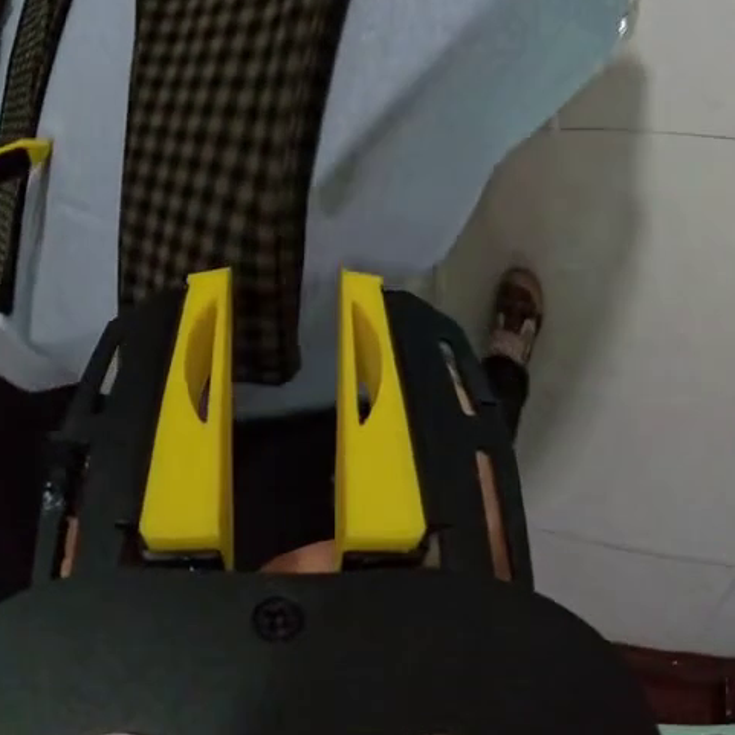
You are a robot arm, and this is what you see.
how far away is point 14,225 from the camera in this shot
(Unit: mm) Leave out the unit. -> 463
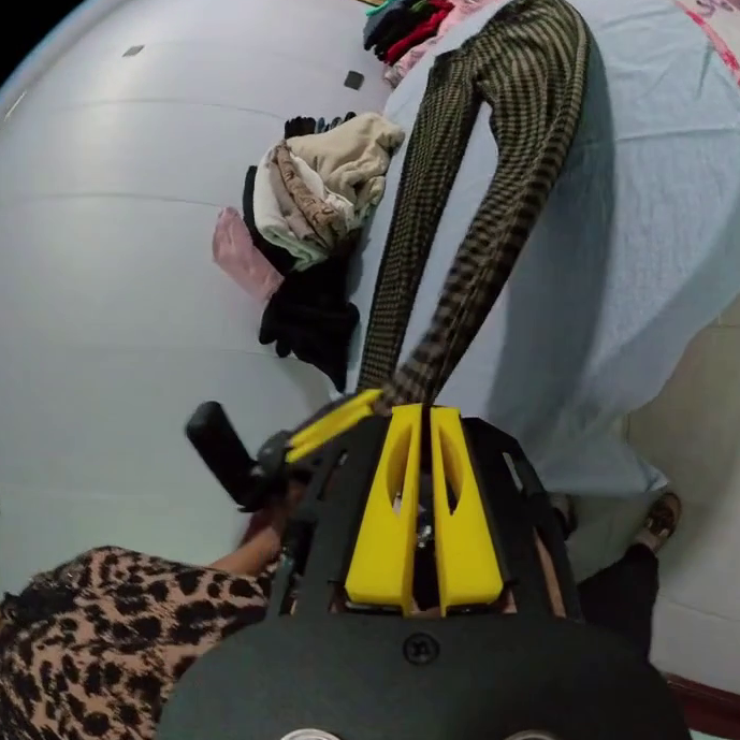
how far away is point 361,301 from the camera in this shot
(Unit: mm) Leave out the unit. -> 1017
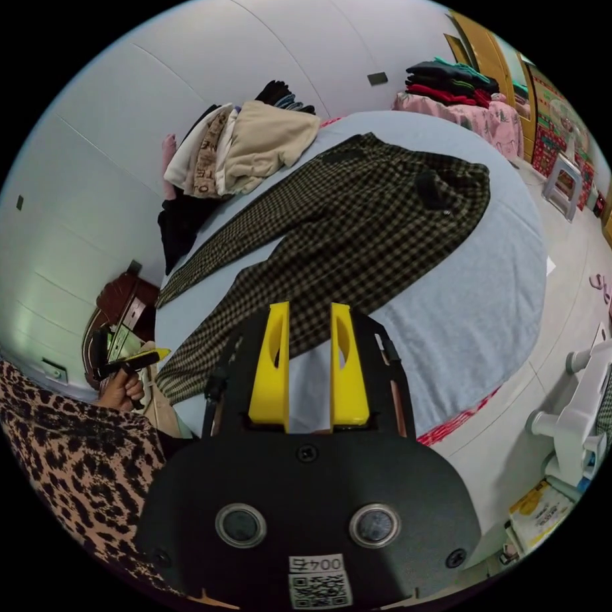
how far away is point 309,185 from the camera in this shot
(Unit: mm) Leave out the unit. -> 492
